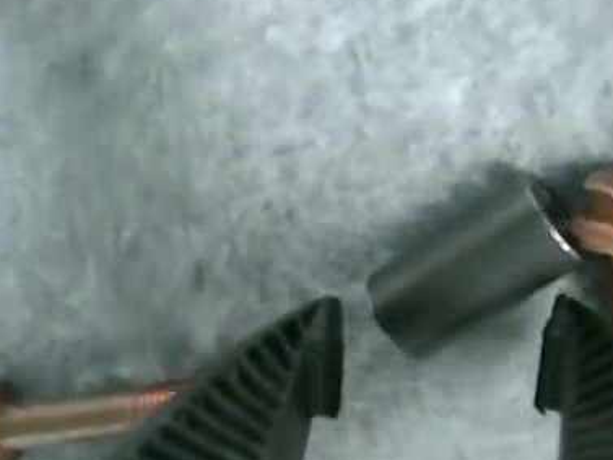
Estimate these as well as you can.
how far away is the point at (299, 137) from the camera in this shot
Report lengths in centimetres.
13.5
how far away is the point at (421, 143) from the camera in this shot
Report lengths in centimetres.
12.7
how far away is the point at (391, 277) from the camera in this shot
Report lengths in centimetres.
12.7
how far away is the point at (556, 119) from the camera in this shot
Report lengths in centimetres.
11.7
